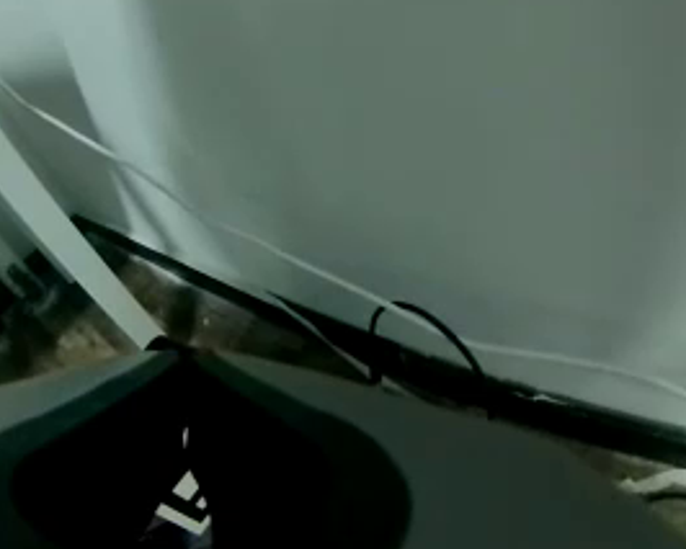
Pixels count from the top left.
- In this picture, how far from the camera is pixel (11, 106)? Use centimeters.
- 61.9 centimeters.
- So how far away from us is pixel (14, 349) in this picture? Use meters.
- 0.844 meters.
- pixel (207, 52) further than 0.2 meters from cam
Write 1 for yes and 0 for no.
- 1
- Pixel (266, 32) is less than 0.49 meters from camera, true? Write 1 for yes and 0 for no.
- 1
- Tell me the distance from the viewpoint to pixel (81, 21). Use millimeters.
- 332 millimeters.
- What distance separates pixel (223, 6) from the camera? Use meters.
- 0.263 meters.
